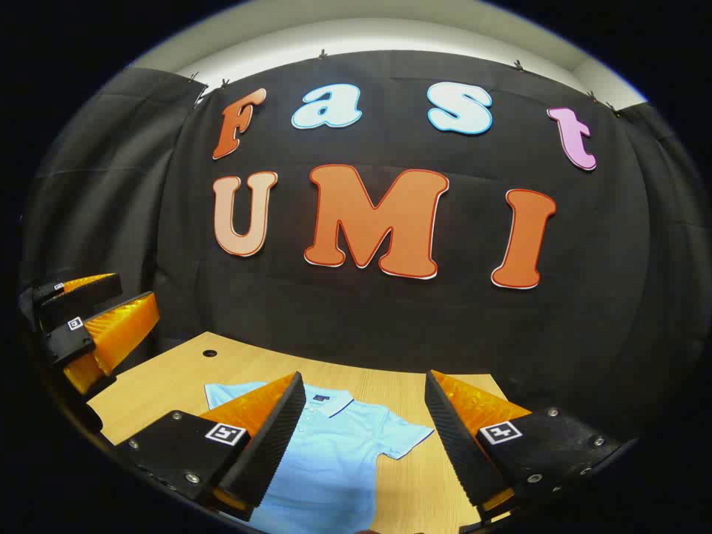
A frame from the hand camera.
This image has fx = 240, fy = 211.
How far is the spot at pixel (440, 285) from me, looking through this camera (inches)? I'd say 22.8 in.
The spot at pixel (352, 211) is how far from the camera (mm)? It's roughly 591 mm from the lens.
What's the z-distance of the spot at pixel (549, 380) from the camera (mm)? Around 478 mm.
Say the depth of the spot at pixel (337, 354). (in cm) Its depth is about 70.1 cm.
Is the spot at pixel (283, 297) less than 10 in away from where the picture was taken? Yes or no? no
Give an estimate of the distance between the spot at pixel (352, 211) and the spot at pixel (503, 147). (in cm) Straight line: 47.4 cm.
